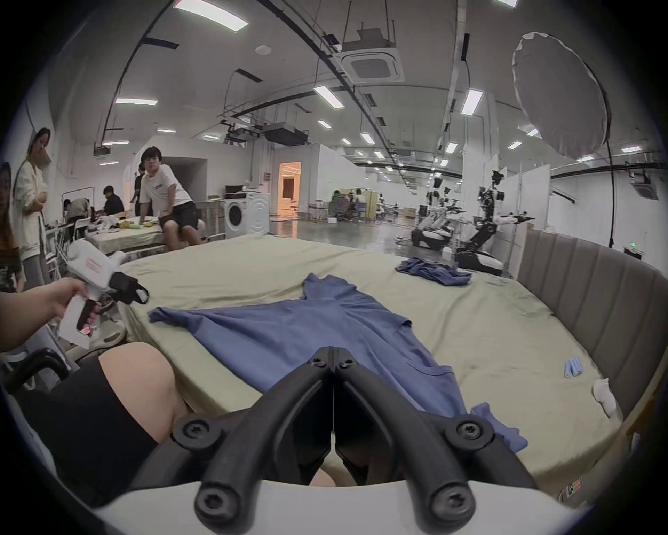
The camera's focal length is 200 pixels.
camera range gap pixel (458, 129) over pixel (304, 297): 435.6 cm.
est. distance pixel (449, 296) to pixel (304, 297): 53.0 cm.
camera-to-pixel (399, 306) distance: 57.2 cm.
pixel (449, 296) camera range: 66.2 cm.
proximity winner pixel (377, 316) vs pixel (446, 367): Pixel (446, 367).
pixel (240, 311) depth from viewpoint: 45.6 cm.
